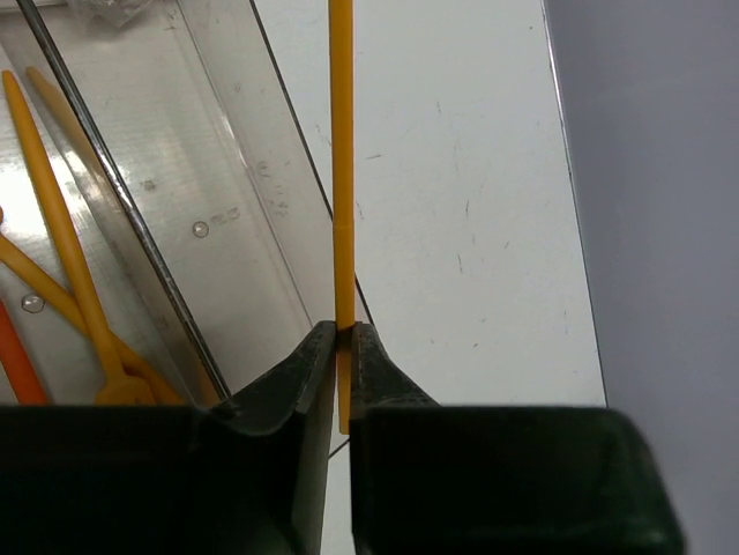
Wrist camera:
Where along the depth axis is the orange stick at x=342, y=162, counting from the camera?
Answer: 11.3 centimeters
Under 30 centimeters from the camera, the surface at x=731, y=386? True or false?
Answer: false
Compute the norm of the vector from the orange stick at x=342, y=162 to the surface at x=247, y=289.
Answer: 15.0 centimeters
At what distance from the camera does the surface at x=546, y=145 appear?
Answer: 42.7 centimeters
Which is at less depth: the surface at x=271, y=116 or the surface at x=247, y=289?
Answer: the surface at x=271, y=116
how much further back is the surface at x=721, y=378 compared to the surface at x=230, y=408
Answer: 41.7 centimeters
How far back from the lens is the surface at x=76, y=155?
Answer: 19.5 centimeters
